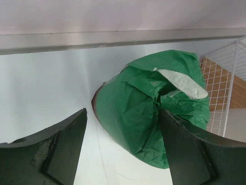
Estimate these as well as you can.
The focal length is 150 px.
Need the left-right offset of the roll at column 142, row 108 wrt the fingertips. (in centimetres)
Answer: 1.7 centimetres right
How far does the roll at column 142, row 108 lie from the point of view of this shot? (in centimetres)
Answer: 12.3 centimetres
